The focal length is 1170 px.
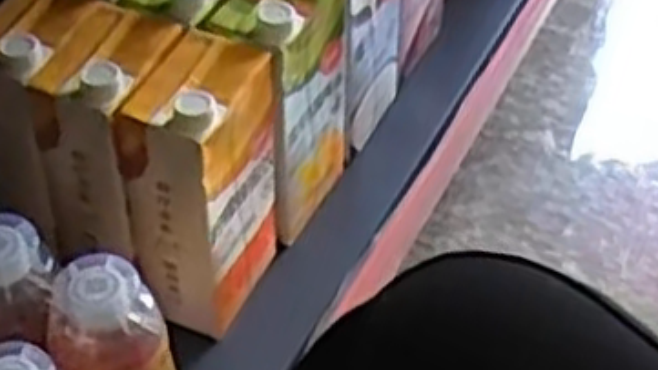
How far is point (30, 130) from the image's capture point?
2.639 feet

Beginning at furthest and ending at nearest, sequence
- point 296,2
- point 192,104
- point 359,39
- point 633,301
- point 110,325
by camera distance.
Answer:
point 633,301 > point 359,39 > point 296,2 > point 192,104 > point 110,325

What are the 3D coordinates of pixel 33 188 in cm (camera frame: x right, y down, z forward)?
(-21.0, 0.2, 84.0)

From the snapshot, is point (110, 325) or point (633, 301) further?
point (633, 301)

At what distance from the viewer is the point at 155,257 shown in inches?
32.49

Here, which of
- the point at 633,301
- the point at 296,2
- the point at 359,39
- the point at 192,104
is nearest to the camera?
the point at 192,104

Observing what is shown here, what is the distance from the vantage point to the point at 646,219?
115.7 cm

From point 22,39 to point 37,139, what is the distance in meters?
0.07

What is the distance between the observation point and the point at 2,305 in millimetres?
678

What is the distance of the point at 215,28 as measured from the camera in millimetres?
808

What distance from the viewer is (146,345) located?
671 mm

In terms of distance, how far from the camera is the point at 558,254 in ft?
3.73

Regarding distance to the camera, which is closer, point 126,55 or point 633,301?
point 126,55

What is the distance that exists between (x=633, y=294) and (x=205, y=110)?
1.770 ft

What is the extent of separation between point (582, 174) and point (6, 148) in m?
0.62

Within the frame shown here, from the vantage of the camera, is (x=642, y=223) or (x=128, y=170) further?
(x=642, y=223)

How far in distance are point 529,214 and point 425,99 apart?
0.18 m

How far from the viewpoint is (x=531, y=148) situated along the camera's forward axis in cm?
123.5

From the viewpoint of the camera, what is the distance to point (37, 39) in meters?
0.78

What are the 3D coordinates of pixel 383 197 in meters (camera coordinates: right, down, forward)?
(0.048, 0.011, 1.028)

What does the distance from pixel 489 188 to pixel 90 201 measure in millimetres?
501

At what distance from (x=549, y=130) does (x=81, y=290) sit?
2.388 ft

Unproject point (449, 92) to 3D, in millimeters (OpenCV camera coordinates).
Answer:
(114, -88, 1103)
